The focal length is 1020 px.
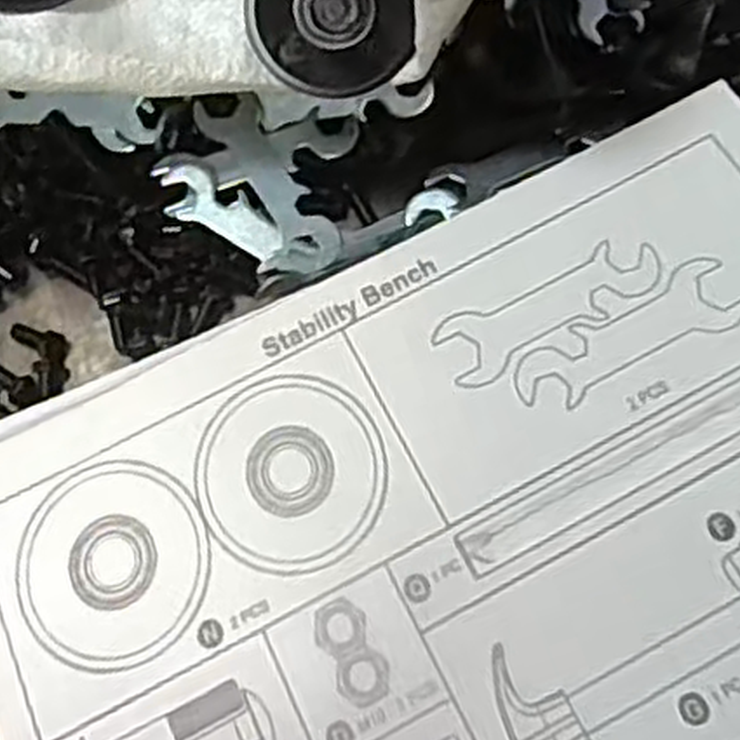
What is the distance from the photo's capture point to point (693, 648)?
37.3cm

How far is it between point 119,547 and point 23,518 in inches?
1.59

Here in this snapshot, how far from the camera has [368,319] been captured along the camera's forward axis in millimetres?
415

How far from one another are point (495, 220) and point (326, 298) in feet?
0.26

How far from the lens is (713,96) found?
1.427ft

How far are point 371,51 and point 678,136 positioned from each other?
0.452 ft

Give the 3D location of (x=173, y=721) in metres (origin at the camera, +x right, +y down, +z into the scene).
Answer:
(-0.069, 0.120, 0.377)

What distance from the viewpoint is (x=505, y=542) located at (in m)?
0.39

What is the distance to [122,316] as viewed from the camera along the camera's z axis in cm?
44.8

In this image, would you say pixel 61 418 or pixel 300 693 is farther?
pixel 61 418

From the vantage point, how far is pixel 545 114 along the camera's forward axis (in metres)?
0.45

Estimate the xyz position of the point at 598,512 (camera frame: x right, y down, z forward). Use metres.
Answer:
(0.082, 0.050, 0.390)

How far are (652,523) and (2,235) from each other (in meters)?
0.30

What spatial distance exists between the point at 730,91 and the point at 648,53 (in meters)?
0.04

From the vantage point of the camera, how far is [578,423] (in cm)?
39.9

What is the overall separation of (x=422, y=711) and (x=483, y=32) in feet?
0.92

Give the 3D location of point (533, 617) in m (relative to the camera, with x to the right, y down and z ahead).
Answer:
(0.056, 0.084, 0.379)

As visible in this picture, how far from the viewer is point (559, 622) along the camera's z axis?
1.241 ft

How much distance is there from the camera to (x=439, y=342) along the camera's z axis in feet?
1.35

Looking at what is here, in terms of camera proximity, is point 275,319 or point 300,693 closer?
point 300,693
